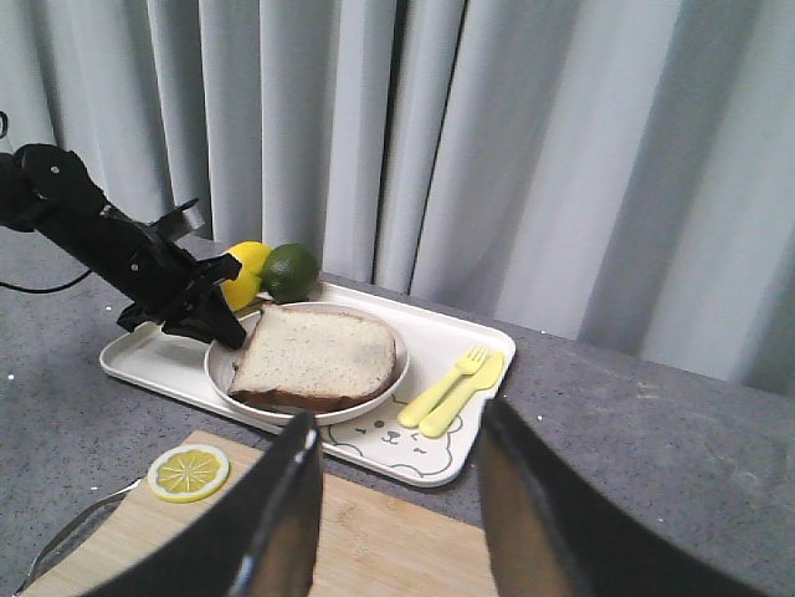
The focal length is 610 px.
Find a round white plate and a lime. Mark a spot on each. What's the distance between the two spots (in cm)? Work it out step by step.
Round white plate: at (219, 360), depth ≈ 59.0 cm
Lime: at (291, 273), depth ≈ 70.7 cm
Difference across the image ≈ 9.9 cm
Depth difference = 70.7 − 59.0 = 11.7 cm
Distance = √(difference across the image² + depth difference²) = √(9.9² + 11.7²) = 15.3 cm
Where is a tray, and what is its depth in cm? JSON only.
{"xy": [164, 363], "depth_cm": 61.3}
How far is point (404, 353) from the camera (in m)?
0.600
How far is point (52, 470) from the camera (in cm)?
48.1
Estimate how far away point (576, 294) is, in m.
0.729
